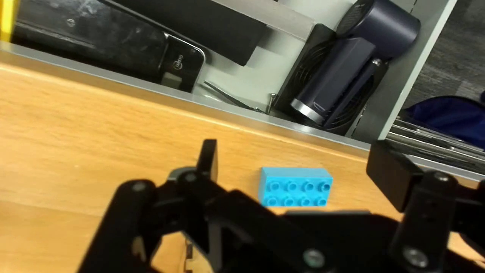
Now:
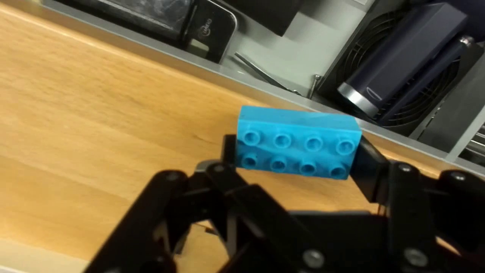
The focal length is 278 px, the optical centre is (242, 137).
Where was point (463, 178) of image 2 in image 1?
on the gripper
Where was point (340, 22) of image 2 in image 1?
[286, 51]
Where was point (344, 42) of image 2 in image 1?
[291, 66]
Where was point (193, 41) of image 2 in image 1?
[167, 74]
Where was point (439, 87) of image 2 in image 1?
[362, 95]
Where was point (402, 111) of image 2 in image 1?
[339, 116]
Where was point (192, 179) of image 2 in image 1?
on the gripper
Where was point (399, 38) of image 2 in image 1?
[331, 62]
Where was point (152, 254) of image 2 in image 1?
on the gripper
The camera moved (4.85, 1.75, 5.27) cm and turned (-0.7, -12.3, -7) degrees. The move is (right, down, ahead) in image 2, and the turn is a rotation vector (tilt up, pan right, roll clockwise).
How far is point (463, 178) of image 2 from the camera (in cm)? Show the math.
In image 1: it moves with the camera, so can't triangulate
Depth by eye ≈ 11.2 cm
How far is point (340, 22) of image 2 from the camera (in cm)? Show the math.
In image 1: (286, 51)
Lens distortion: small
Without the rotation = (286, 51) rotated by (0.7, 12.3, 7) degrees = (362, 52)
Parallax in y = 52 − 22 = 30 px
Pixels from centre = 52 − 137 = -85 px
Depth = (focal length × move down − pixels from centre × move ahead) ÷ parallax = (278 × 1.75 − (-85) × 5.27) ÷ 30 = (486.5 − (-447.95)) ÷ 30 = 934.45 ÷ 30 = 31.1 cm
